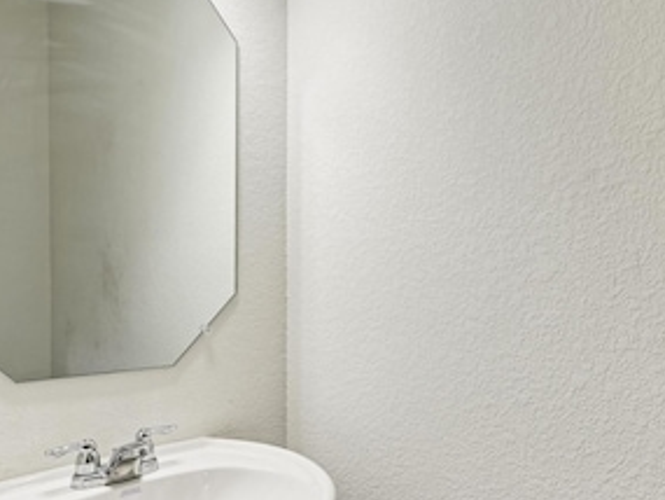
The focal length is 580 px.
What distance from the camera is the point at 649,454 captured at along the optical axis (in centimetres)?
73

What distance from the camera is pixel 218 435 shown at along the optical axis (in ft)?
3.78

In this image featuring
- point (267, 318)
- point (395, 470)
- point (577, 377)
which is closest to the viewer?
point (577, 377)

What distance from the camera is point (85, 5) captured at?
41.6 inches

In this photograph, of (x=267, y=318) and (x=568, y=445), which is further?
(x=267, y=318)

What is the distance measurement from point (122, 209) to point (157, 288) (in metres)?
0.16

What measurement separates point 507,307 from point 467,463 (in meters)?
0.26

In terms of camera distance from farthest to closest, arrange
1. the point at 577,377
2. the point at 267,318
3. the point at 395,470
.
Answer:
the point at 267,318, the point at 395,470, the point at 577,377

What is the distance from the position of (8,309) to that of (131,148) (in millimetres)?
355

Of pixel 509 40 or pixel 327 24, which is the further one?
pixel 327 24

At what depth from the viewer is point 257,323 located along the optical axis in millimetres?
1218

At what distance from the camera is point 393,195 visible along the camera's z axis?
105 centimetres

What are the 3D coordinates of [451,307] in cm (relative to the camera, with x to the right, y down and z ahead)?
(20, 10, 95)

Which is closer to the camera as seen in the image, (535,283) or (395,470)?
(535,283)

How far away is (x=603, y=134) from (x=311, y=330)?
668 millimetres

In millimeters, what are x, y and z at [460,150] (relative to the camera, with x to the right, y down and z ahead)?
(209, -158, 947)

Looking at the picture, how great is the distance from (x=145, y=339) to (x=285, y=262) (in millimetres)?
335

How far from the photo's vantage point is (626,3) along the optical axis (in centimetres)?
77

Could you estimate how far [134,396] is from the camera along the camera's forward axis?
1.05m

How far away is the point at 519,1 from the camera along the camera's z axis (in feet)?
2.89

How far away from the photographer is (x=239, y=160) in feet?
3.93

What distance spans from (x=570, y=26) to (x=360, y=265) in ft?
1.72

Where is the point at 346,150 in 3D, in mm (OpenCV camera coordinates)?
(29, -189, 1135)
